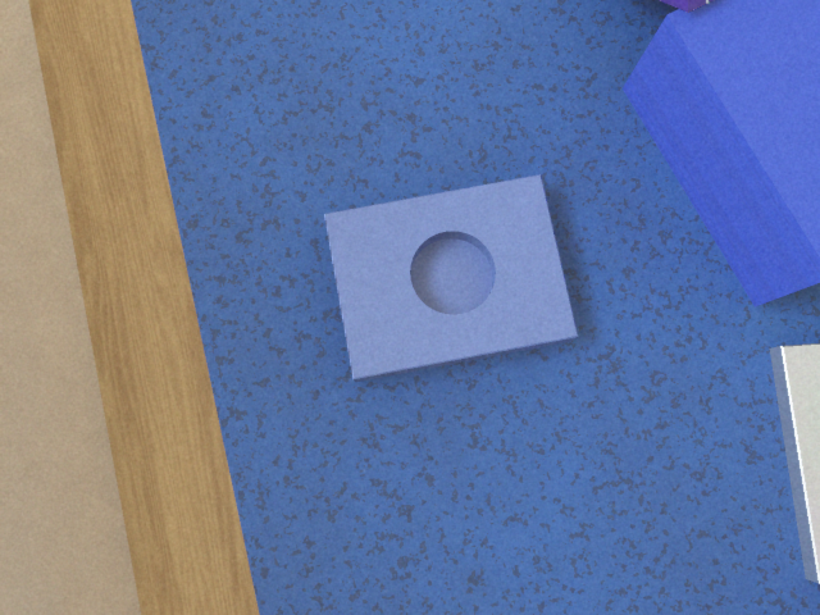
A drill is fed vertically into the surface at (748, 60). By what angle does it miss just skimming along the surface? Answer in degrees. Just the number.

90

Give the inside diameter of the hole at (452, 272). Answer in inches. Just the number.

1.2

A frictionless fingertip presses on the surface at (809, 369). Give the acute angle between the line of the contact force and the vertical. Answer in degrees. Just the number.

0

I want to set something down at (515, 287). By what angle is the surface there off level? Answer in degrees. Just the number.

0

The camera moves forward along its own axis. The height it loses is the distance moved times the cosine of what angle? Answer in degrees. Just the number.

10

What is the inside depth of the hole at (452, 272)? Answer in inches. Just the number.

0.4

